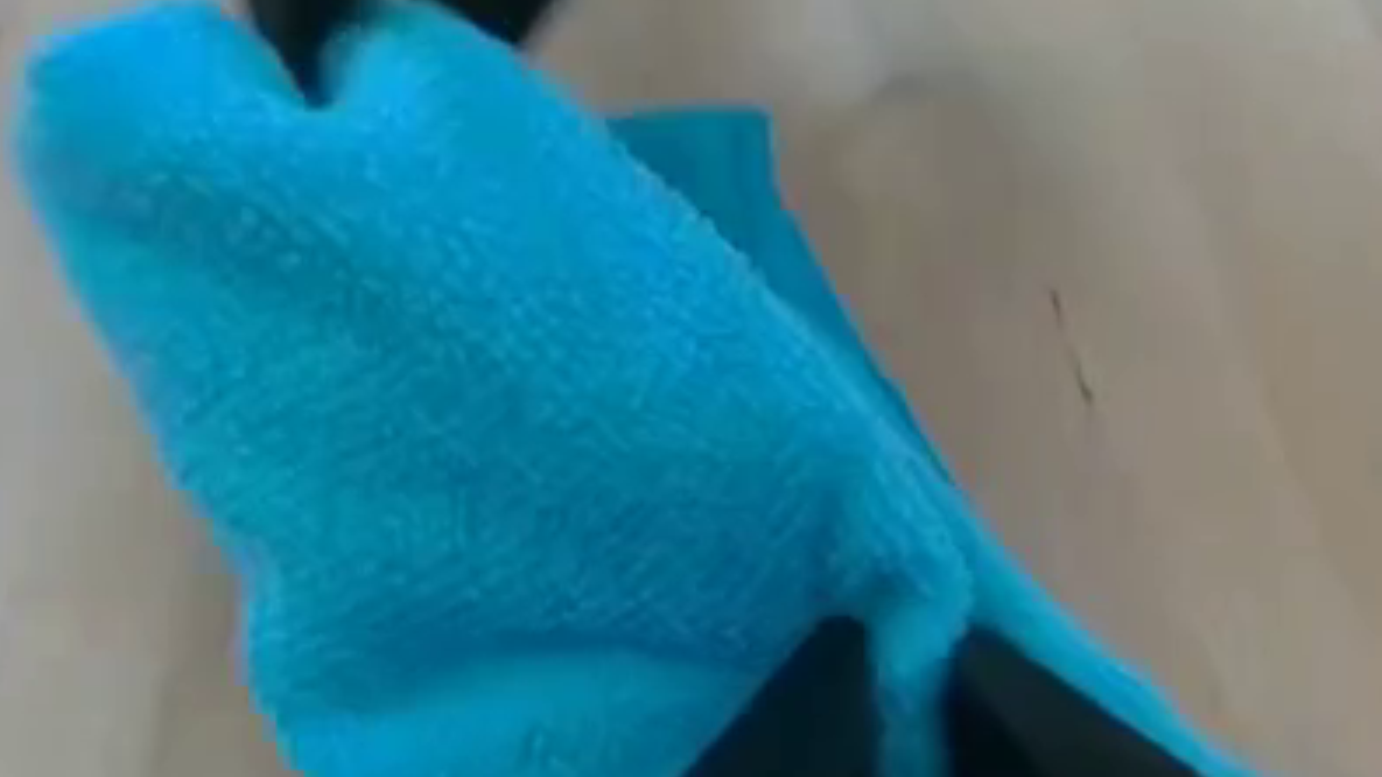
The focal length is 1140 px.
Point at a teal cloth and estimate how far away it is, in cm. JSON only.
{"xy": [540, 439], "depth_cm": 11.0}
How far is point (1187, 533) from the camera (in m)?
0.144
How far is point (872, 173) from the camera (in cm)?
17.5
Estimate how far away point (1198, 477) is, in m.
0.148
